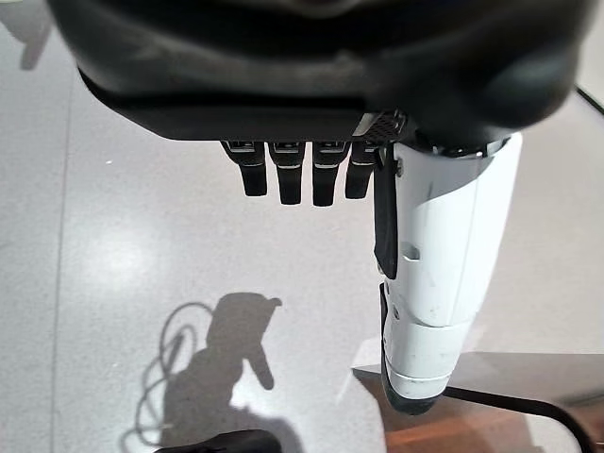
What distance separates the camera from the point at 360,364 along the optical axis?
21.64 inches

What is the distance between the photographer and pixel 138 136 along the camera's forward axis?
0.706 m

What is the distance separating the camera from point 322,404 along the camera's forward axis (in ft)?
1.648

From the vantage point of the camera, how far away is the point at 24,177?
1.955 ft

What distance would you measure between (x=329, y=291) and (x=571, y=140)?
3.544ft

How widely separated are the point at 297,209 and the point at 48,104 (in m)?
0.618

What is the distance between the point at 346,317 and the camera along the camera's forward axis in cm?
59.1

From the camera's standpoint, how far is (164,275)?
55.8 centimetres

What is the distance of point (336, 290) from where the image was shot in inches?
24.28

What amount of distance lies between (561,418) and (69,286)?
653 millimetres

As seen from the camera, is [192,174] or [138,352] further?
[192,174]

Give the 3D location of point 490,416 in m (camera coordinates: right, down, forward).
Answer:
(0.318, 0.348, 0.548)

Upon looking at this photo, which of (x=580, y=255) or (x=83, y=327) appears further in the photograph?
(x=580, y=255)

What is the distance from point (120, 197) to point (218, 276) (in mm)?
260

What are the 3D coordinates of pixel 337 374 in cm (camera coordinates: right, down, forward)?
(4.5, 26.4, 53.2)

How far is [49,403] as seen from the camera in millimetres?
433

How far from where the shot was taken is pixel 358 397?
1.702 feet

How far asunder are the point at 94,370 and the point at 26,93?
655 millimetres

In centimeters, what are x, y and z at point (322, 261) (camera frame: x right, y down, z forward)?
(2.3, 8.5, 64.4)

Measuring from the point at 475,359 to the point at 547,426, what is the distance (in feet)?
0.604

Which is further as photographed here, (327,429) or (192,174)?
(192,174)
